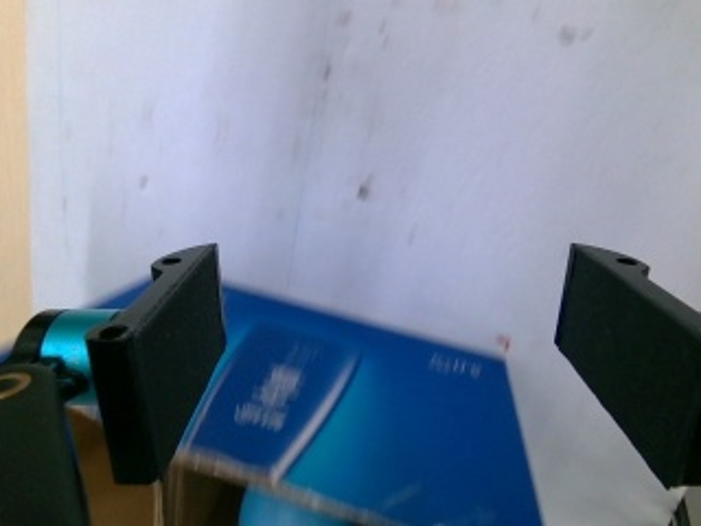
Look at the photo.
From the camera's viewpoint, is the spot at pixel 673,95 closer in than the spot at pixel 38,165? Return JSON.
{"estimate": true}
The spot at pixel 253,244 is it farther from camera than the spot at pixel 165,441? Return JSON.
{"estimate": true}
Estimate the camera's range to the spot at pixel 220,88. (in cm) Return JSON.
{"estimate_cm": 30.2}
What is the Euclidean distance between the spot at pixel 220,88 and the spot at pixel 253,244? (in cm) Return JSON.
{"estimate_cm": 10.3}
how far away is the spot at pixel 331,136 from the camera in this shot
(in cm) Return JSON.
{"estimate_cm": 29.8}
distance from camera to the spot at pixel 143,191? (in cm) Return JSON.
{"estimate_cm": 33.2}
